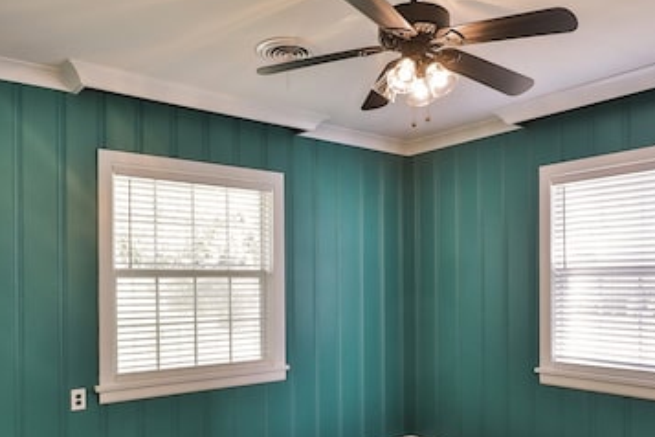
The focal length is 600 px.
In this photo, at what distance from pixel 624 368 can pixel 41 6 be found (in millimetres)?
3623

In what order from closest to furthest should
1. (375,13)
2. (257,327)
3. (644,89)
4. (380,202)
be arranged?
(375,13) → (644,89) → (257,327) → (380,202)

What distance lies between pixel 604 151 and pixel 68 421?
360 centimetres

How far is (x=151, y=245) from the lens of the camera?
3.73m

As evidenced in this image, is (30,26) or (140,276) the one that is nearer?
(30,26)

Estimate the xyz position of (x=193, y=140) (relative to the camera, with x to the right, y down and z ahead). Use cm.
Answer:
(-86, -49, 398)

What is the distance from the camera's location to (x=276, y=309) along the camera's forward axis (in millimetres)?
4230

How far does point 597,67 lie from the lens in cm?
341

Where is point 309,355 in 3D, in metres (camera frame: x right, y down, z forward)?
(-0.13, 1.03, 4.43)

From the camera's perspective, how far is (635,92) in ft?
11.6

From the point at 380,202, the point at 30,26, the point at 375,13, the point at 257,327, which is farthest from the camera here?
the point at 380,202

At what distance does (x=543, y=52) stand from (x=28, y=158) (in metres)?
2.83

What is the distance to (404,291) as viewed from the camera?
507cm

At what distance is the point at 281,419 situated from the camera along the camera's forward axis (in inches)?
166

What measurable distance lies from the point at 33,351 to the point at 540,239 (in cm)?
321

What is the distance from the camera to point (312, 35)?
2.99m

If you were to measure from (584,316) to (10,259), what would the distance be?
343cm

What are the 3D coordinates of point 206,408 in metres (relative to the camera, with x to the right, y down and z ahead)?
(-0.79, 1.25, 3.87)

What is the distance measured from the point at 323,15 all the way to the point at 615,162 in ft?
6.82

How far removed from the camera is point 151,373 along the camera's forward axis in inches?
143

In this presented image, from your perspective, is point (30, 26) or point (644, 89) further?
point (644, 89)

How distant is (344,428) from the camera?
4.56 m
